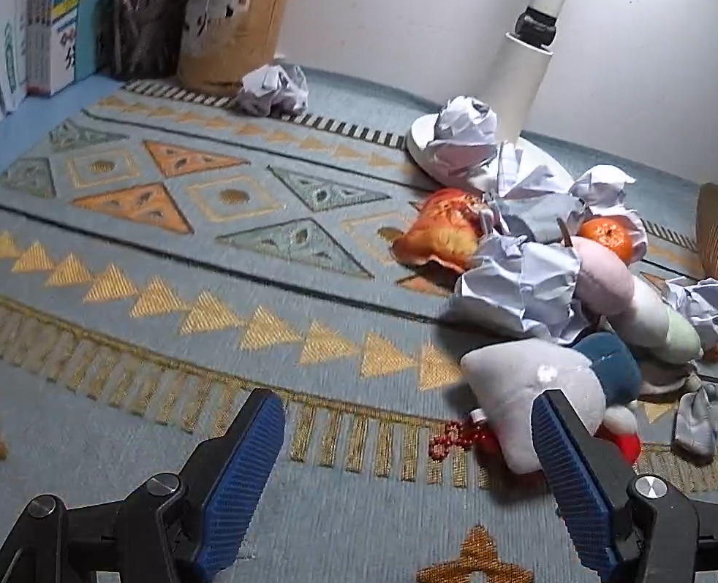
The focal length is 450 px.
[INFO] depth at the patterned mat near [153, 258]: 21.3 cm
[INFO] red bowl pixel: not in frame
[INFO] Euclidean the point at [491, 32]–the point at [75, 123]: 38.9 cm
